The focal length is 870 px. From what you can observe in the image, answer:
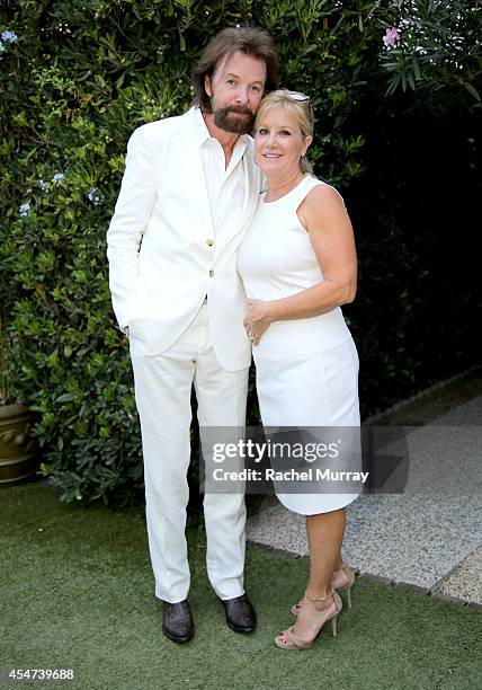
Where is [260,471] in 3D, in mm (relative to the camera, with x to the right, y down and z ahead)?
(96, 615, 4203)

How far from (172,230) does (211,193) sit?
178 mm

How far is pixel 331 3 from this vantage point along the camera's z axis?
357 cm

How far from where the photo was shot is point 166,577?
10.2ft

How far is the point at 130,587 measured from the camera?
343 cm

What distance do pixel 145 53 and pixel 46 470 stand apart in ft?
6.62

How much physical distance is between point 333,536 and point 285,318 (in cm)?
73

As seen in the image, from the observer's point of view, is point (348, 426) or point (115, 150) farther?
point (115, 150)

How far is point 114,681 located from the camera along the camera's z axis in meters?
2.79

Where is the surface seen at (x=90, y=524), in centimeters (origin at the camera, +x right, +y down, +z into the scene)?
(-71, 84, 407)

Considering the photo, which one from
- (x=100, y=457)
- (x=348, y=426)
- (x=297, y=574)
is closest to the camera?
(x=348, y=426)

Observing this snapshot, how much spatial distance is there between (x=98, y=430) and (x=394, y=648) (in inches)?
72.2

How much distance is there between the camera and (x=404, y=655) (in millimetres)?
2873

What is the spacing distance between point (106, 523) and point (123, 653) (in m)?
1.17

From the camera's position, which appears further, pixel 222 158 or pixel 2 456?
pixel 2 456

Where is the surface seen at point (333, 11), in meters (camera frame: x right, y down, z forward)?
(0.39, -1.38, 3.60)

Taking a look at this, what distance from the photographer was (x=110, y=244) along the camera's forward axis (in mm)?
2957

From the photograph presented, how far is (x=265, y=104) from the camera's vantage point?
8.93 ft

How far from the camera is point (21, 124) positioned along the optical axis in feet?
13.5

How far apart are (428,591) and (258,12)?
2415 millimetres

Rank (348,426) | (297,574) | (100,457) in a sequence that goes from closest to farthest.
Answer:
(348,426) → (297,574) → (100,457)

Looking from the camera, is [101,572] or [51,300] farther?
[51,300]

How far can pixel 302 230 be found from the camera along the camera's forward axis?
2697 millimetres
